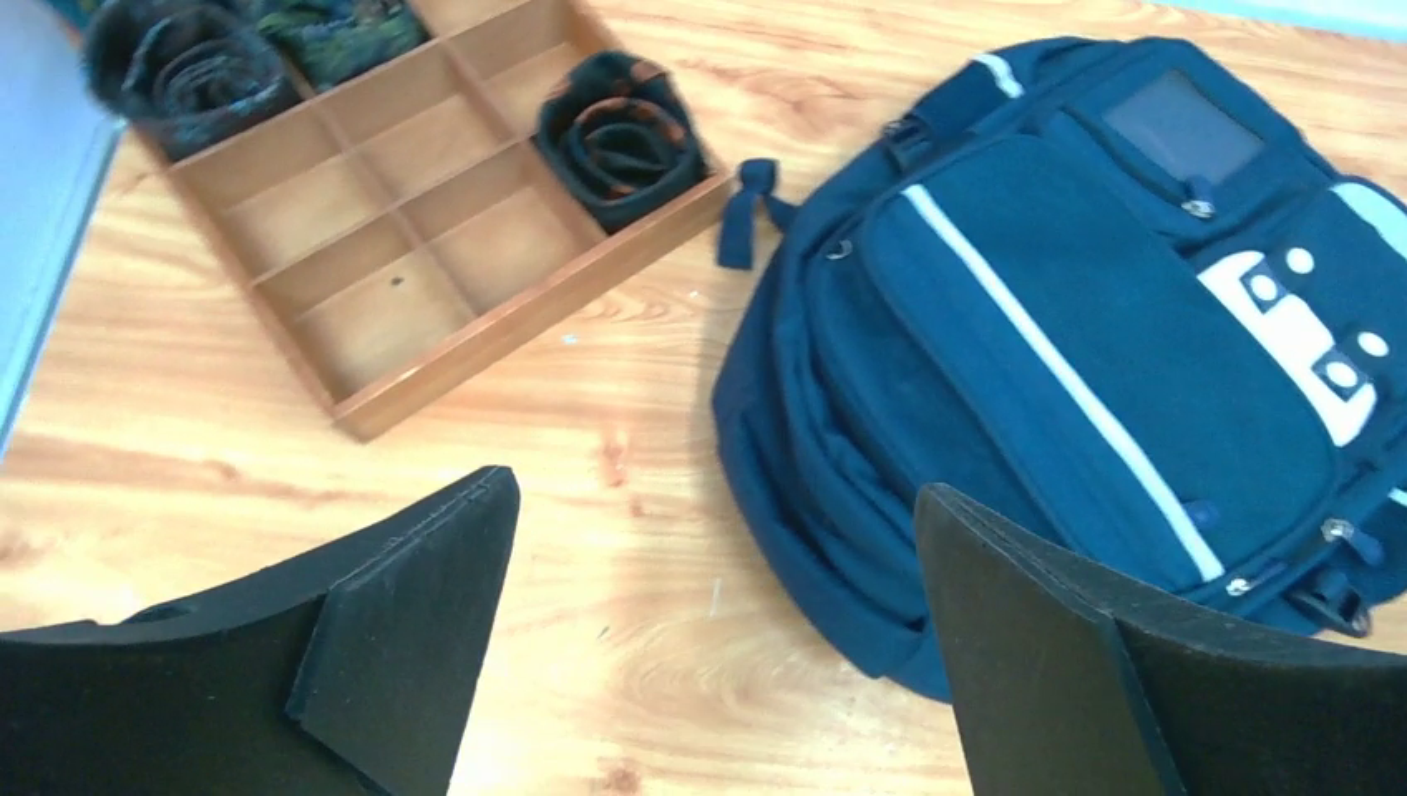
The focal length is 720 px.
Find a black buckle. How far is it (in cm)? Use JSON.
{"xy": [1326, 597], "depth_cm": 35.2}
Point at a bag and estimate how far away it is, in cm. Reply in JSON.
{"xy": [1077, 319], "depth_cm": 34.3}
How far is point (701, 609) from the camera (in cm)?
39.7
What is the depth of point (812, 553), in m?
0.347
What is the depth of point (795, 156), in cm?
49.1
